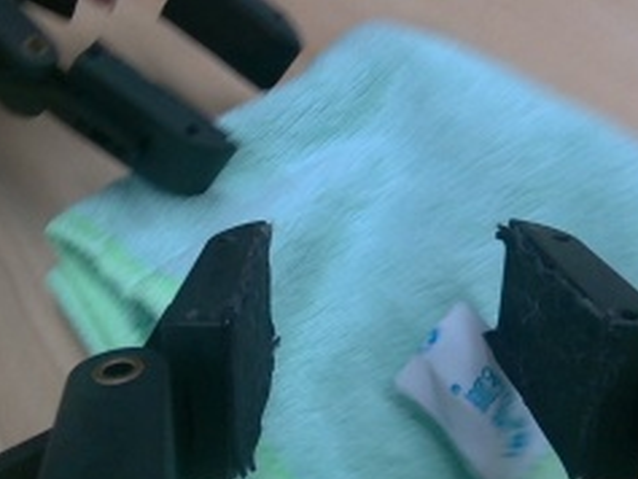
<question>I want to know how far the spot at <545, 149> is from the spot at <375, 68>. I need it in cm.</question>
<answer>5.5 cm.</answer>
<question>Find the distance between the spot at <469, 348> and the camera. I need it in cm.</question>
<answer>10.0 cm.</answer>
<question>what's the real distance the spot at <12, 176> to the spot at <370, 65>
I need it in cm.</question>
<answer>12.6 cm.</answer>
<question>quick q: the spot at <109, 222> farther from cam than the spot at <12, 176>?</question>
<answer>No.</answer>
<question>How much farther from the viewer is the spot at <117, 25> than the spot at <545, 149>? I need it in cm.</question>
<answer>11.9 cm.</answer>
<question>What's the distance to the spot at <375, 68> from the camera position? I need it in cm.</question>
<answer>16.2 cm.</answer>
